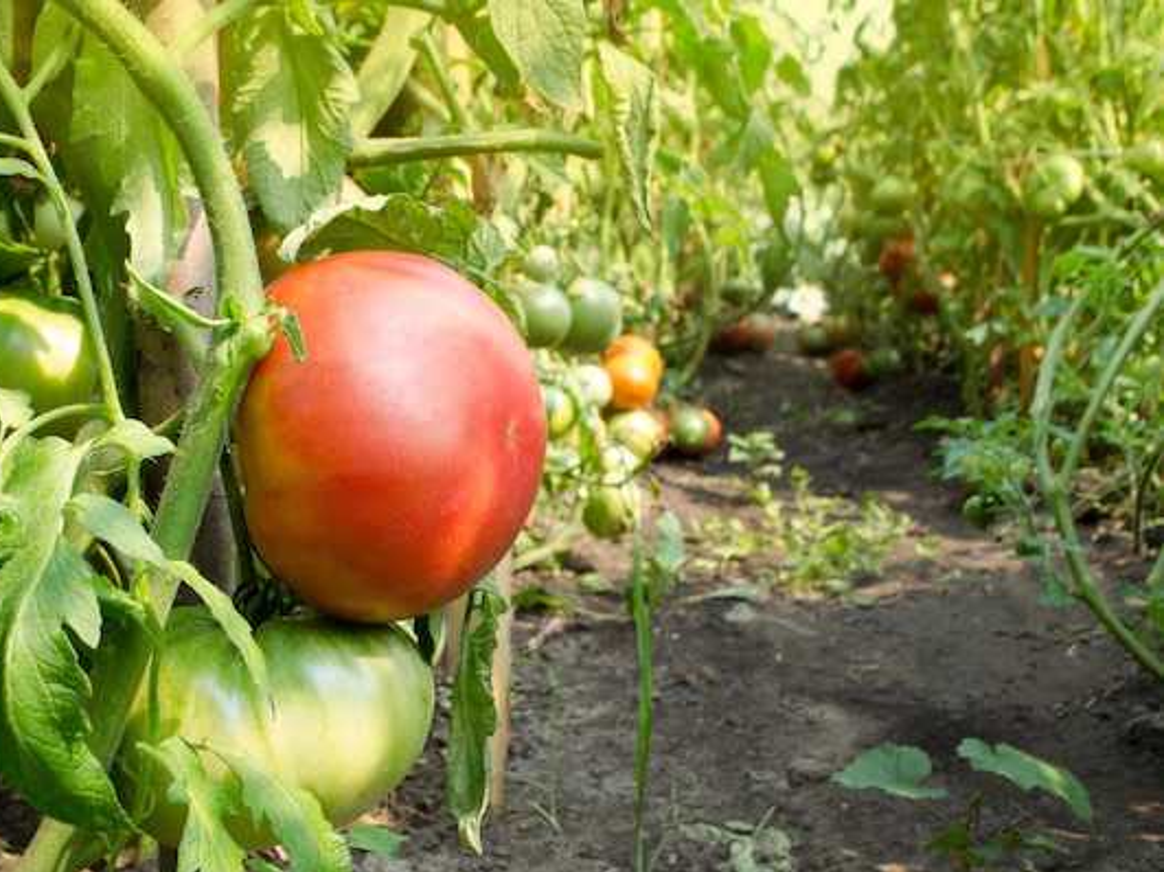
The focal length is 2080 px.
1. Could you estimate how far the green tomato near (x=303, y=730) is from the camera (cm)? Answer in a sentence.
Measured from the camera, the green tomato near (x=303, y=730) is 55.2cm away.
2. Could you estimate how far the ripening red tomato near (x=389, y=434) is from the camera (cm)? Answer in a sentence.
Measured from the camera, the ripening red tomato near (x=389, y=434) is 54.2cm away.
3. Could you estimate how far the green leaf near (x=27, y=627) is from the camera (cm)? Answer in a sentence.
Measured from the camera, the green leaf near (x=27, y=627) is 47.2cm away.
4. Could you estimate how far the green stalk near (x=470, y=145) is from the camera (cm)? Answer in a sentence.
Measured from the camera, the green stalk near (x=470, y=145) is 66.2cm away.
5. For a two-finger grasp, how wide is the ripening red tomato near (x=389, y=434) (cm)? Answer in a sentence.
Width-wise, the ripening red tomato near (x=389, y=434) comes in at 8.1cm.
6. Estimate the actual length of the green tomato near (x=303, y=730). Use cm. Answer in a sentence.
The estimate for the length of the green tomato near (x=303, y=730) is 8.5cm.
